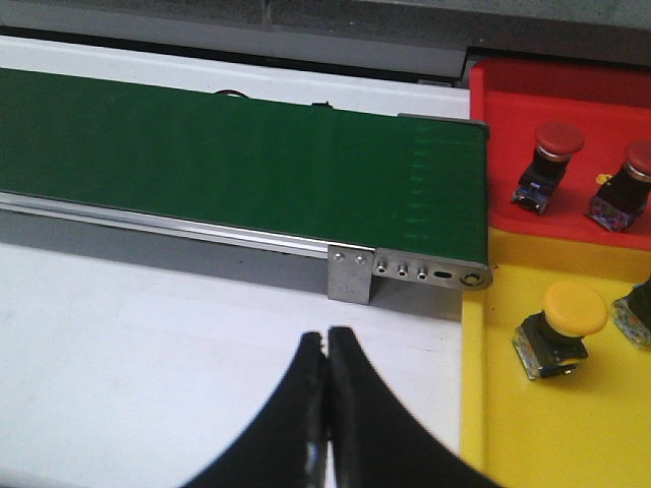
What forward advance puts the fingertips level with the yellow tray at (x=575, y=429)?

About 0.17 m, forward only.

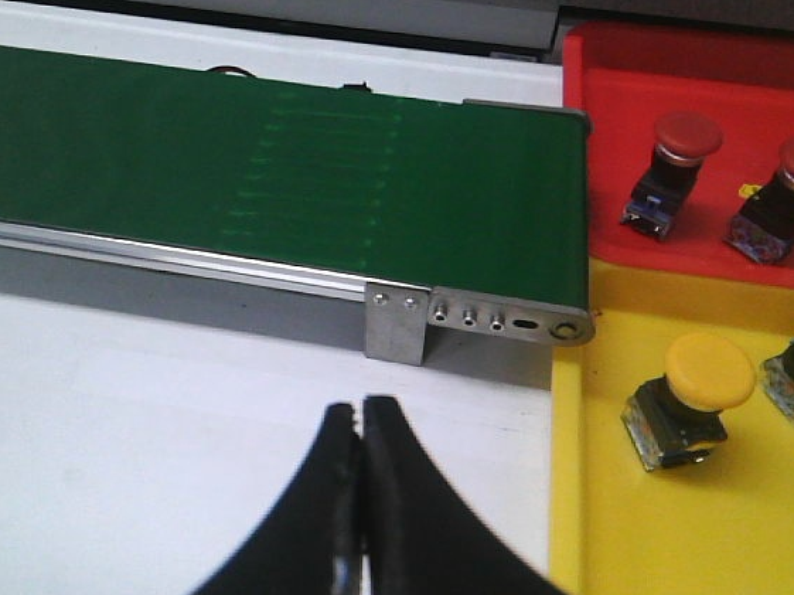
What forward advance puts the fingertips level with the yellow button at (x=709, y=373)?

About 0.17 m, forward only.

